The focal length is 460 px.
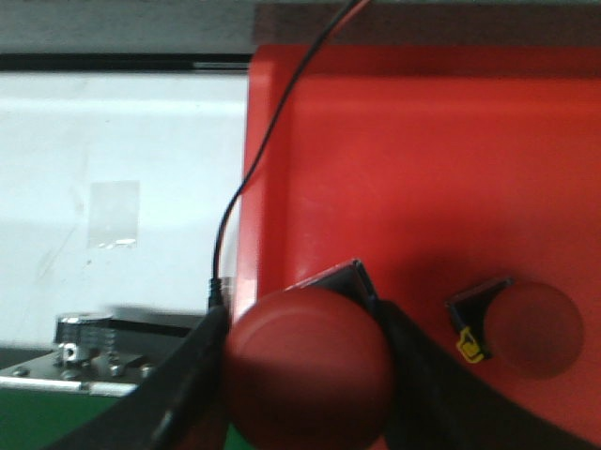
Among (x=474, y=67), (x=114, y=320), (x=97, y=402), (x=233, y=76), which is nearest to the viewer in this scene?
(x=97, y=402)

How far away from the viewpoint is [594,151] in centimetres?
26.6

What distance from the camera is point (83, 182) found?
0.29 metres

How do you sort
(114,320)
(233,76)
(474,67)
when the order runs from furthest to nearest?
(233,76), (474,67), (114,320)

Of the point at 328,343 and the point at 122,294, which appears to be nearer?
the point at 328,343

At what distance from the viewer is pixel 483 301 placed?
0.22 metres

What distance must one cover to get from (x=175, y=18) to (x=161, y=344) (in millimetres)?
146

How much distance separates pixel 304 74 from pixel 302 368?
219 mm

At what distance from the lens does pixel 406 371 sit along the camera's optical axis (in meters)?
0.09

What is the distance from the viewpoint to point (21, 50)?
0.920 ft

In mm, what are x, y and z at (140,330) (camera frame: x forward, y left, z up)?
(221, 75, -55)

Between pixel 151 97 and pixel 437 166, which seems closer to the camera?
pixel 437 166

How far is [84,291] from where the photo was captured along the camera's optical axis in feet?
0.91

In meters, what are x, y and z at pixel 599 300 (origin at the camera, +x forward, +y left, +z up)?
(0.255, -0.165, -0.047)

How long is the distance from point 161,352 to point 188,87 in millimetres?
163

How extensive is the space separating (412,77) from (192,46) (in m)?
0.13

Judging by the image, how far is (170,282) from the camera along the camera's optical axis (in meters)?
0.28

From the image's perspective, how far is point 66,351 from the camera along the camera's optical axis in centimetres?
22.6

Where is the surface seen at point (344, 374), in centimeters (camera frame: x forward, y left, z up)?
(8.7, -0.9, -3.0)

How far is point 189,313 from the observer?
27.2 centimetres

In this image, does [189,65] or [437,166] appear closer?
[437,166]

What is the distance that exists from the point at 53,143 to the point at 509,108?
10.95 inches

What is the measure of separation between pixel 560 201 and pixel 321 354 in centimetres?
22.9
